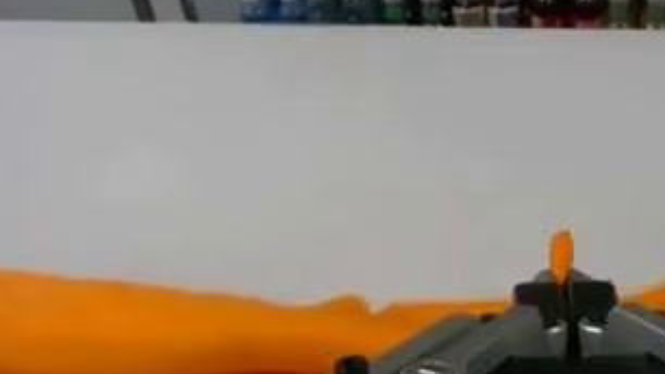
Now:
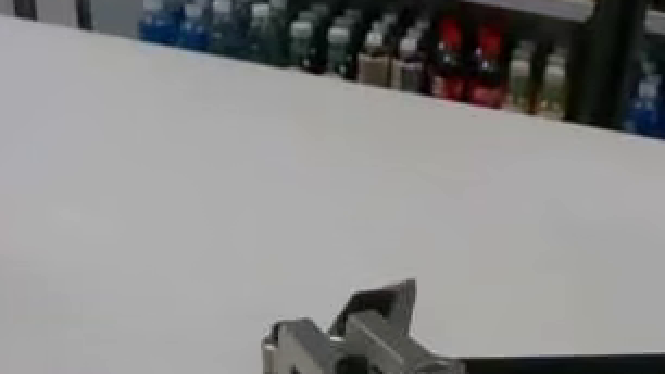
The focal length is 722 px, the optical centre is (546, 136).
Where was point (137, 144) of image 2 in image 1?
[232, 121]
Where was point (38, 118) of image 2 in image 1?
[136, 111]
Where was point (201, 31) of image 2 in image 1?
[298, 13]
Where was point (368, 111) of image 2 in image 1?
[461, 52]
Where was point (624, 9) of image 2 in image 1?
out of view
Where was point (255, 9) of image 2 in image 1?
out of view
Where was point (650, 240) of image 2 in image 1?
out of view
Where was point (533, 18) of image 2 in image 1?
out of view
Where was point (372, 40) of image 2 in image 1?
out of view
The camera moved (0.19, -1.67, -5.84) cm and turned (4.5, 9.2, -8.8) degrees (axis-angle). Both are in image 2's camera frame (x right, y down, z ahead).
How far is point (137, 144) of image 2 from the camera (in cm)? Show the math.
Match in image 1: (232, 121)
Lens distortion: small
With the camera's turn undone = (232, 121) rotated by (-4.5, -9.2, 8.8) degrees = (86, 117)
Shift in x = 86 − 137 = -51 px
Pixels from centre = 86 − 546 = -460 px
Depth = (focal length × move right − pixels from centre × move ahead) ÷ shift = (722 × 0.19 − (-460) × (-5.84)) ÷ (-51) = (137.18 − 2686.4) ÷ (-51) = -2549.22 ÷ (-51) = 50.0 cm
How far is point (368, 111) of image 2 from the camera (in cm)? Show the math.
Match in image 1: (461, 52)
Lens distortion: small
With the camera's turn undone = (461, 52) rotated by (-4.5, -9.2, 8.8) degrees = (352, 86)
Shift in y = 86 − 111 = -25 px
Pixels from centre = 86 − 136 = -50 px
Depth = (focal length × move down − pixels from centre × move ahead) ÷ shift = (722 × (-1.67) − (-50) × (-5.84)) ÷ (-25) = (-1205.74 − 292) ÷ (-25) = -1497.74 ÷ (-25) = 59.9 cm
